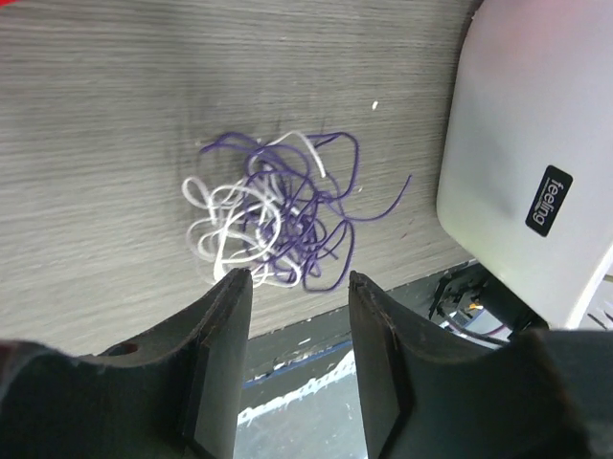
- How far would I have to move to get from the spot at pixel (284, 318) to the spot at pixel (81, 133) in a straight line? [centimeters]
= 20.9
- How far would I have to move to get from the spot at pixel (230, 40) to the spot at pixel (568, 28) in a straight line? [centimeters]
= 16.6
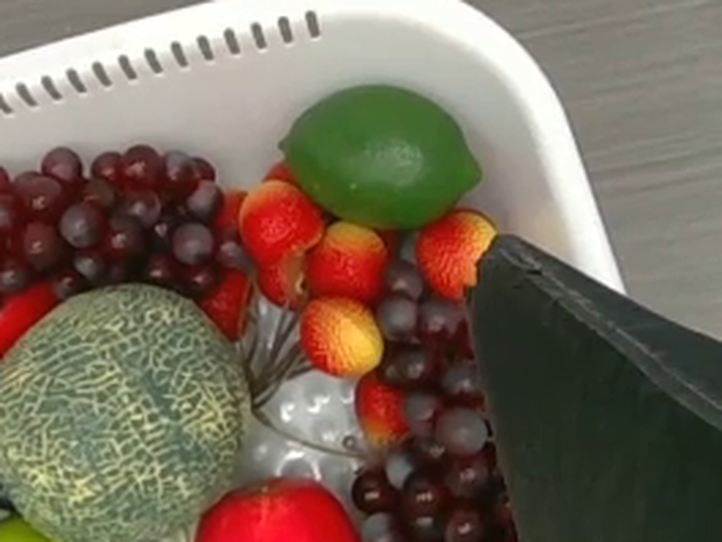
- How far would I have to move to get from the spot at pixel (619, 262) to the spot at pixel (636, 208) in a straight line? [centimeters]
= 3.0
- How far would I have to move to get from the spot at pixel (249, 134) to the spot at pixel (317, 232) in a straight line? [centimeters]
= 6.1
